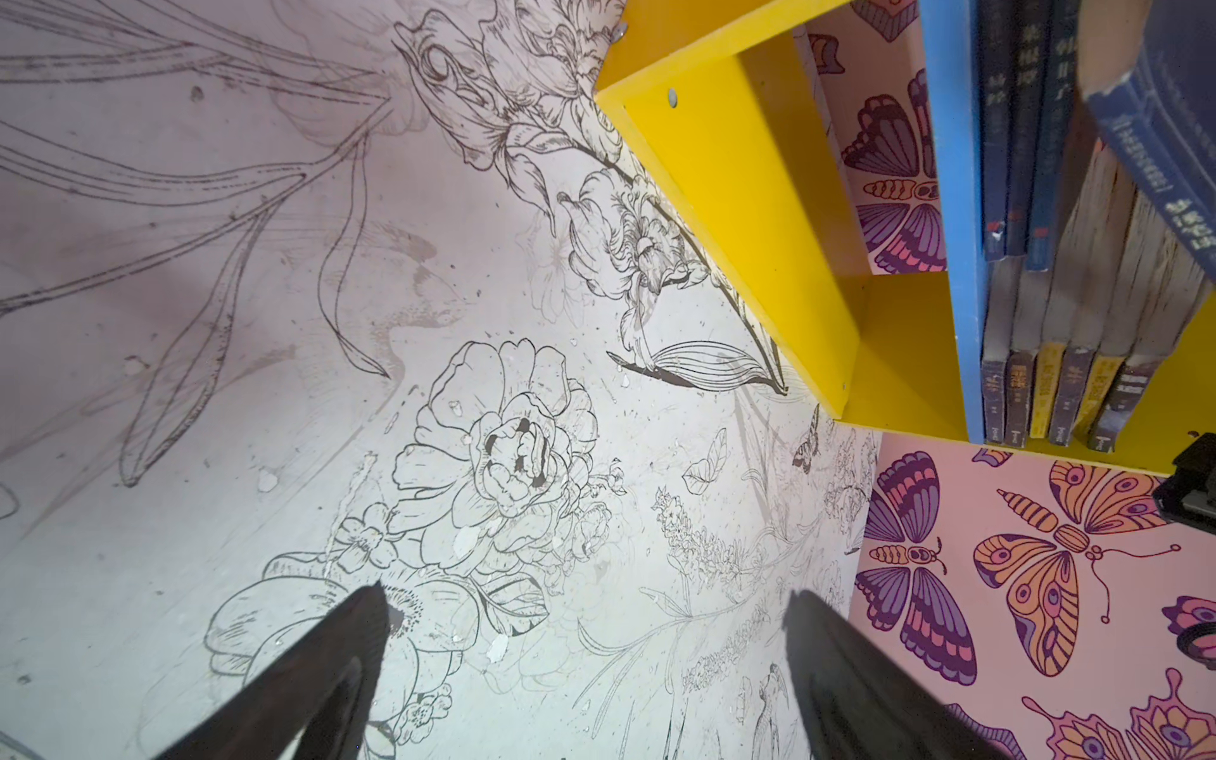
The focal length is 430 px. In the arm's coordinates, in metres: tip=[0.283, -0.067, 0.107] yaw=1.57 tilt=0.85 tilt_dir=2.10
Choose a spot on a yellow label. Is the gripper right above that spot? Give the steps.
Yellow label: at (1053, 349)
Going straight down, the gripper lands at: (396, 498)
Gap right in the image ≈ 0.373 m
Gap up in the image ≈ 0.049 m
Image right, in the arm's axes = (cos(yaw), sin(yaw)) = (cos(1.57), sin(1.57)) = (0.001, 1.000)
Image up, in the arm's axes = (-sin(yaw), cos(yaw)) = (-1.000, 0.001)
Move = gap right · image right + gap up · image up = 0.373 · (0.001, 1.000) + 0.049 · (-1.000, 0.001) = (-0.049, 0.373) m
Target = tip + move = (0.283, -0.067) + (-0.049, 0.373) = (0.234, 0.306) m
Length of the move = √((-0.049)² + 0.373²) = 0.376 m
Lined up (within 0.02 m)? 0.376 ≥ 0.02, so no
